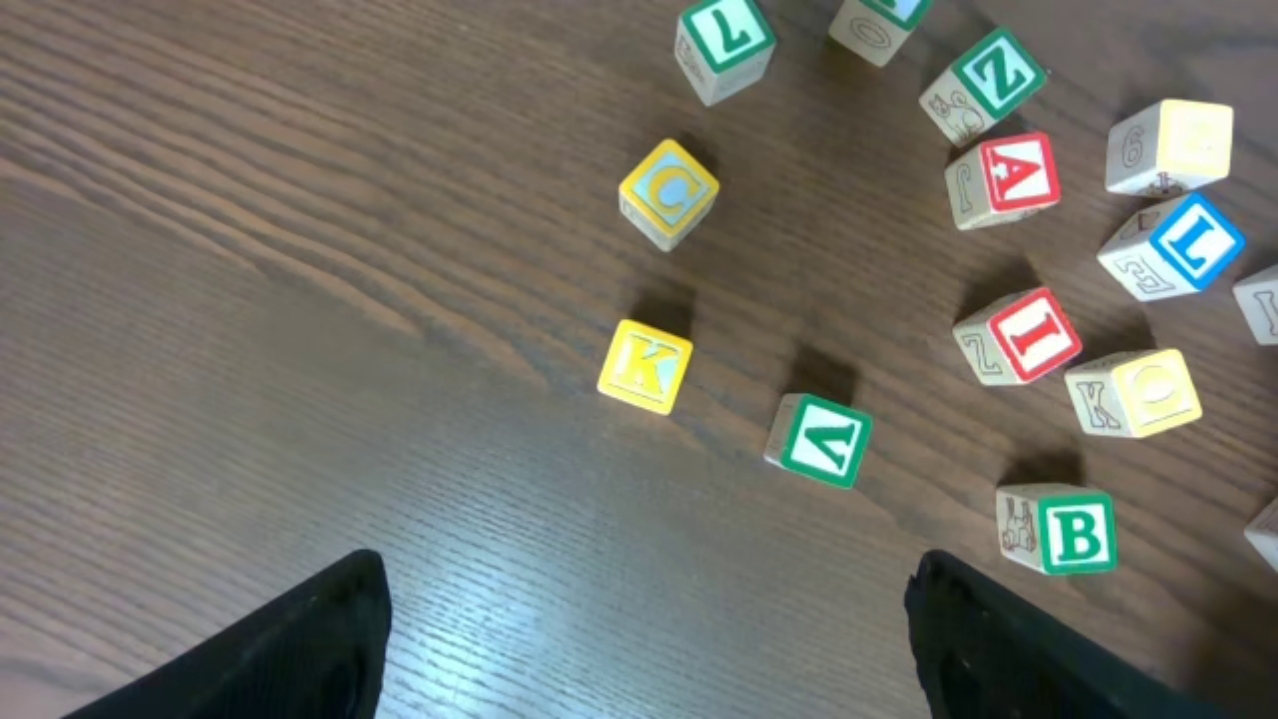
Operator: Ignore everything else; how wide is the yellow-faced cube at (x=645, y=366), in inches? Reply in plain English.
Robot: The real width of the yellow-faced cube at (x=645, y=366) is roughly 1.2 in.
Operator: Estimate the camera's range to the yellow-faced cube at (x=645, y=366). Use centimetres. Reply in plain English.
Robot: The yellow-faced cube at (x=645, y=366) is at a depth of 25.1 cm.
